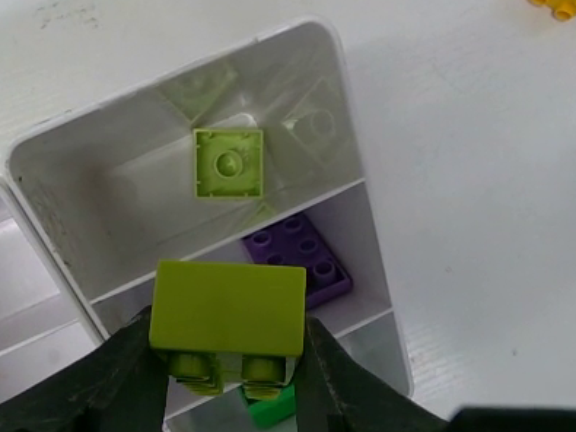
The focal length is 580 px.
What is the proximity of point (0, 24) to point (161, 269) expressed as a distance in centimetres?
20.6

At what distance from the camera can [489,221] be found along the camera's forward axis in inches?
12.44

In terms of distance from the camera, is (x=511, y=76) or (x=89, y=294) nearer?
(x=89, y=294)

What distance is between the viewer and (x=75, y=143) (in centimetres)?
16.7

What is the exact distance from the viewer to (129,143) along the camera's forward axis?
230 mm

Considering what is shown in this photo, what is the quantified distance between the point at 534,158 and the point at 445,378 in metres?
0.129

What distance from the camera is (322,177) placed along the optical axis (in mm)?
214

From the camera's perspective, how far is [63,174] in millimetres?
199

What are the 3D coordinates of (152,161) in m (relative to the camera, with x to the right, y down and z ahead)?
(-0.066, -0.026, 0.276)

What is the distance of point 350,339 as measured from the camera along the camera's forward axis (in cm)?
28.1

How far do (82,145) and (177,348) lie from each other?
0.295ft

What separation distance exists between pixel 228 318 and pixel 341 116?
0.276 ft

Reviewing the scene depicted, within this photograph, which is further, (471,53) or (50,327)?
(471,53)

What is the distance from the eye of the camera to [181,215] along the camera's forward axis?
0.915 ft

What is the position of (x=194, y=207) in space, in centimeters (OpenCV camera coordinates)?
(-4.6, -0.4, 27.9)

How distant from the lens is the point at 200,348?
0.114m

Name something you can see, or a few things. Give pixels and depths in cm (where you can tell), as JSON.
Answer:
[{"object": "small lime brick", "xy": [226, 164], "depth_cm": 26.9}, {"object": "lime-green brick", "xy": [228, 302], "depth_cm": 11.7}, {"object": "containers", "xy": [57, 175]}, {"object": "purple brick", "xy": [301, 261]}]

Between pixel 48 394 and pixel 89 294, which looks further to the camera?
pixel 89 294
